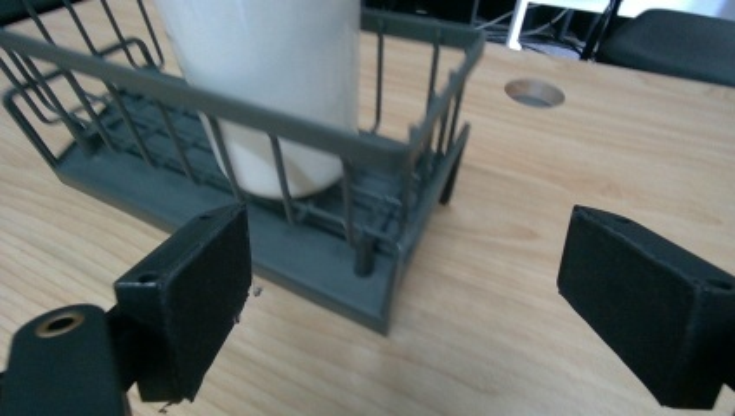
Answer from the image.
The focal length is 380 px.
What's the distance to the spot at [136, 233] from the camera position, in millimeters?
212
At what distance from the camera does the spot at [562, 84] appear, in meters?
0.335
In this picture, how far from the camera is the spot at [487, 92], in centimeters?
32.3
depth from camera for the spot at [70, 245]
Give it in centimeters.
20.6
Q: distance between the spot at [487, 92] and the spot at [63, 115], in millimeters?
300
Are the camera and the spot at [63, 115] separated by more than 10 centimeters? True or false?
True.
